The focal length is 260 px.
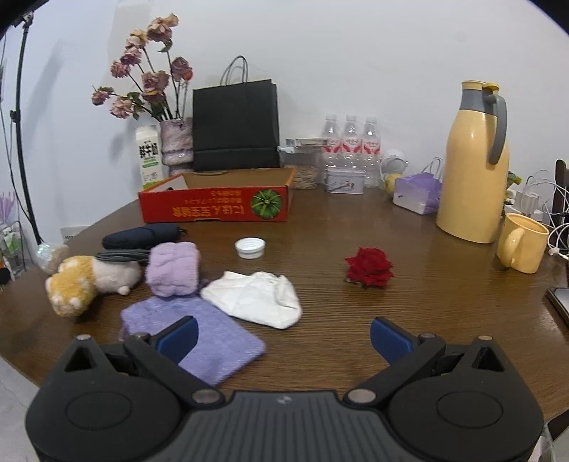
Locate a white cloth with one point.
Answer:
[256,302]

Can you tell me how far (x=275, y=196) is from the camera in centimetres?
47.7

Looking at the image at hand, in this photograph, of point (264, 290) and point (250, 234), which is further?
point (250, 234)

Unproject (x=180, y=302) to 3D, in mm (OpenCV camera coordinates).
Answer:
(-114, 50, 268)

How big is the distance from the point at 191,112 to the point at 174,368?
35.01 inches

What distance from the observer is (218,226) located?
1.622ft

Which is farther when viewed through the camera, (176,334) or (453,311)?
(453,311)

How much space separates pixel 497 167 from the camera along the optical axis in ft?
1.10

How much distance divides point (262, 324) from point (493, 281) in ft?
1.08

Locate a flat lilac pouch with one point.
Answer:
[203,338]

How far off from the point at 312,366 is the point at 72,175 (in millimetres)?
1341

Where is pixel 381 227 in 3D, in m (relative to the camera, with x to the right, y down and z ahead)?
(0.181, -0.054, 0.475)

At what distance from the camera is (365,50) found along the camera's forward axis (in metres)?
0.61

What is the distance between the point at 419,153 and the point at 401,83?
0.781 ft

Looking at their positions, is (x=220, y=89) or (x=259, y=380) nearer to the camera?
(x=259, y=380)

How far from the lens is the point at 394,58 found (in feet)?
1.98

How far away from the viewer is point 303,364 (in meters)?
0.21

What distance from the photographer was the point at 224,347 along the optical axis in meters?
0.22

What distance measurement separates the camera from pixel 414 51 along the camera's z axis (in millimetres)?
576

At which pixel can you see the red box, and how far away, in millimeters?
(217,206), 496 millimeters
